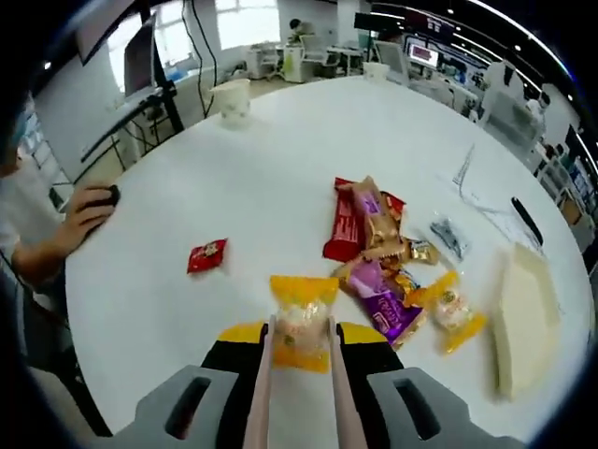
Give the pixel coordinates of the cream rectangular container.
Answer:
[521, 317]

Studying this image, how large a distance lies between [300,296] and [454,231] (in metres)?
0.180

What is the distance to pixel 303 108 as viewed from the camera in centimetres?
36.2

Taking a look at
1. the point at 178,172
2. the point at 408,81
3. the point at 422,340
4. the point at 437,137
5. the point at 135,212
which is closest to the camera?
the point at 422,340

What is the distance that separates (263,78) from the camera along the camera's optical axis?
323.3cm

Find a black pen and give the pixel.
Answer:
(526, 221)

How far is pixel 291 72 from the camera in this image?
9.031ft

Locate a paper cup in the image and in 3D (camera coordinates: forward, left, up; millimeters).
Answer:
(234, 102), at (281, 122, 230)

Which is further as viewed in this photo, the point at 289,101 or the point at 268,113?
the point at 289,101

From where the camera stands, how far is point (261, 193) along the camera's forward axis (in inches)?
8.55

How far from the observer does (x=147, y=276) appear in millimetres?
159

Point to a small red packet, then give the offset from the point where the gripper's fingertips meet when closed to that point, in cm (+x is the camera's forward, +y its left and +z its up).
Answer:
[206,253], offset (3.2, 9.7, 3.6)

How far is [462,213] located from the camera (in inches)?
7.90

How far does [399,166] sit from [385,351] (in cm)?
25.1

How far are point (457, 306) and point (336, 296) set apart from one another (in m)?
0.111

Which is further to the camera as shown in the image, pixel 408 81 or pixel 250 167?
pixel 408 81

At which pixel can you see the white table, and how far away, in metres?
(187, 168), 0.254 metres

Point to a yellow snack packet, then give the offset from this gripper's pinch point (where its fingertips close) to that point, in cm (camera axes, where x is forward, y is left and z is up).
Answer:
(300, 322), offset (-0.8, 1.3, -0.3)

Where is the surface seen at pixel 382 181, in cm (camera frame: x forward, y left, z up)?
(22.8, -10.0, 6.4)

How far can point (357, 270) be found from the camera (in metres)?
0.147

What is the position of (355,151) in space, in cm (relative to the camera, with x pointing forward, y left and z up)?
(26.4, -7.7, 11.8)

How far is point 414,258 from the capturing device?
164mm

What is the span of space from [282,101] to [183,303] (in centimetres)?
44.9
